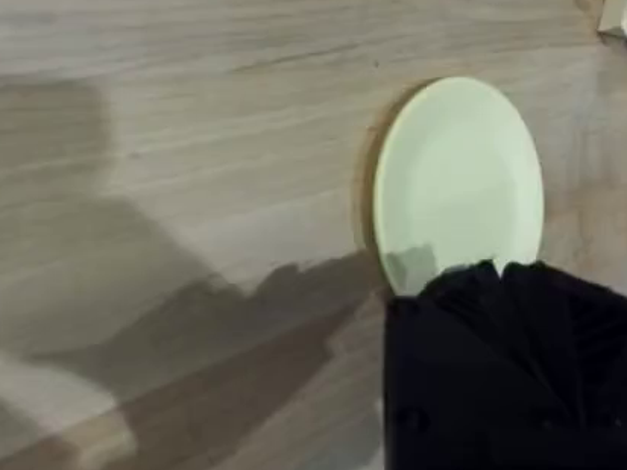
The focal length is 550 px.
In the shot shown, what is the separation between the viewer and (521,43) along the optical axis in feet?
0.903

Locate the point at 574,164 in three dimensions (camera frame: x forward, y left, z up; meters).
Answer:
(0.308, -0.152, 0.041)

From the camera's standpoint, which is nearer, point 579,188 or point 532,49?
point 532,49

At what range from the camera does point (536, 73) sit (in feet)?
0.932

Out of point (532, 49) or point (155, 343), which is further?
point (532, 49)

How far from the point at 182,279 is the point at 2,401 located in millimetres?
55

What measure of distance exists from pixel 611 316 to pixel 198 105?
0.463 ft

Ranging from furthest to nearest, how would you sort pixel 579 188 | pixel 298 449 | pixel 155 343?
pixel 579 188
pixel 298 449
pixel 155 343

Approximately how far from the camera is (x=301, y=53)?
0.200 metres

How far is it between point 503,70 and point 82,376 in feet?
0.741

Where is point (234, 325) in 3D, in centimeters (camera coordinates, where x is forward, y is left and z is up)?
(18.8, 2.6, -3.0)

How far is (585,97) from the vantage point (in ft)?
1.026

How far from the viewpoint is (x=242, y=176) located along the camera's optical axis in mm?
188

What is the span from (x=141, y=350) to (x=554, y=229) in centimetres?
22.9

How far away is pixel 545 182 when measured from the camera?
0.292 m

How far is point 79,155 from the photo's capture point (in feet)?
0.526

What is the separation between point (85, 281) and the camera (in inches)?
6.36

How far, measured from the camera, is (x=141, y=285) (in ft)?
0.559

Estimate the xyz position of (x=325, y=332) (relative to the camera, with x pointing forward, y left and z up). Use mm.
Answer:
(210, -5, -37)

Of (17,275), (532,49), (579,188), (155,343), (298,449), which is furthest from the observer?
(579,188)

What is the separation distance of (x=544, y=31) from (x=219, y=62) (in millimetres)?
194

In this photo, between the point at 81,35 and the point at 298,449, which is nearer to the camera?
the point at 81,35

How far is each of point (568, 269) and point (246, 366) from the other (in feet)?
0.685
